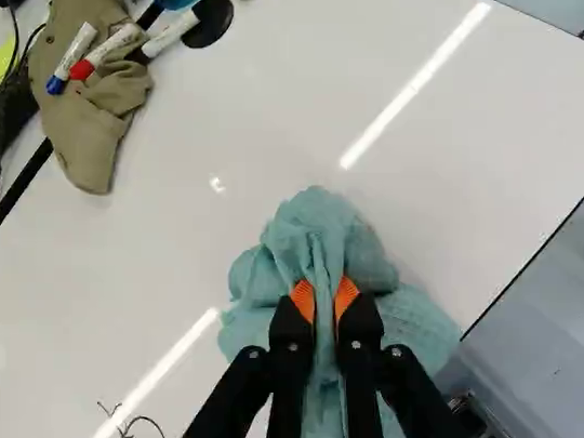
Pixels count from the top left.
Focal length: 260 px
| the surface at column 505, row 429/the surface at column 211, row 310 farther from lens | The surface at column 505, row 429 |
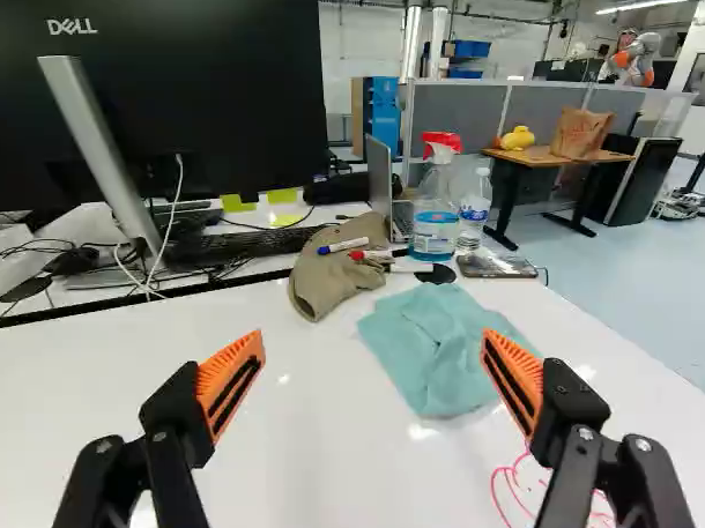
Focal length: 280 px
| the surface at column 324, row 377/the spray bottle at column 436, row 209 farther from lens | The spray bottle at column 436, row 209 |
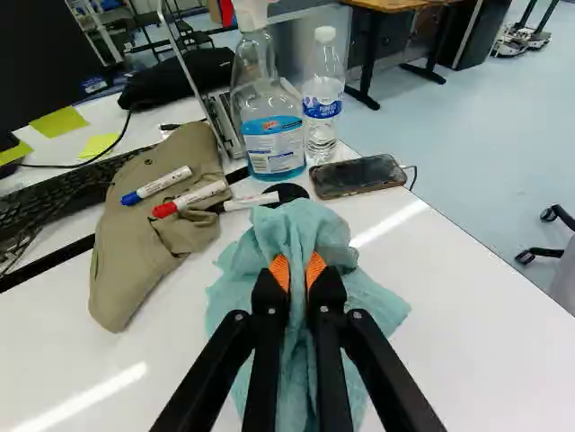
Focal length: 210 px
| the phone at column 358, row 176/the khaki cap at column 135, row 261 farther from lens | The phone |
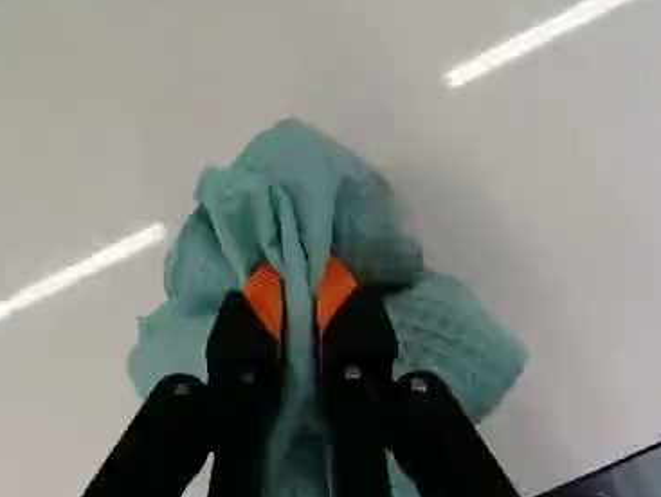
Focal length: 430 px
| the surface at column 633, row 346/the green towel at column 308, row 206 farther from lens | The surface at column 633, row 346 |
